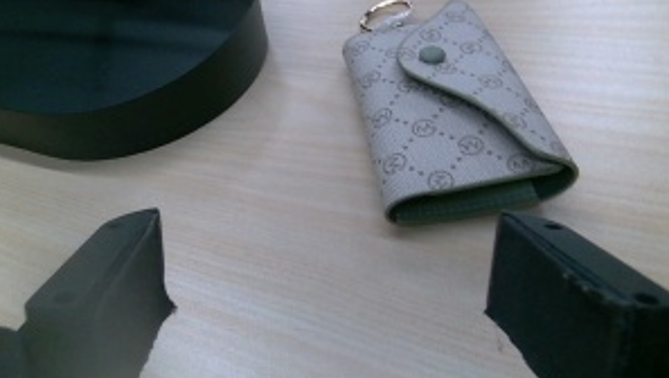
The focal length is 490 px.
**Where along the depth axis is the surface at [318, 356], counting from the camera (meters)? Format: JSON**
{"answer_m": 0.151}

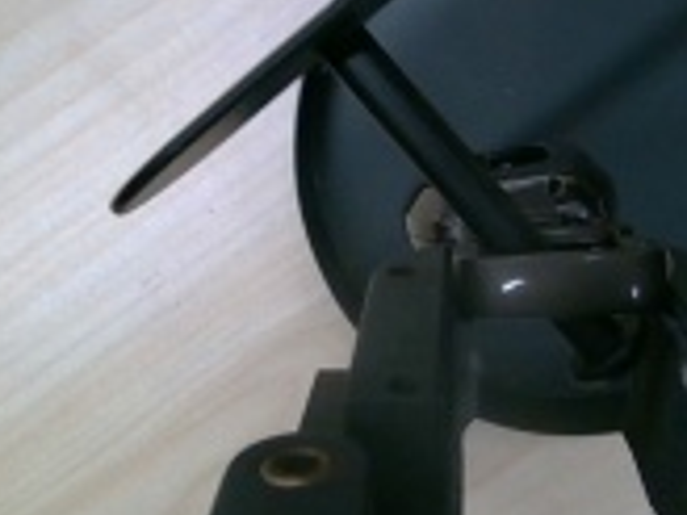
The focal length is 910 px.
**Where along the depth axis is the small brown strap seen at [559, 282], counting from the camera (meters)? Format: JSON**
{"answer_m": 0.102}

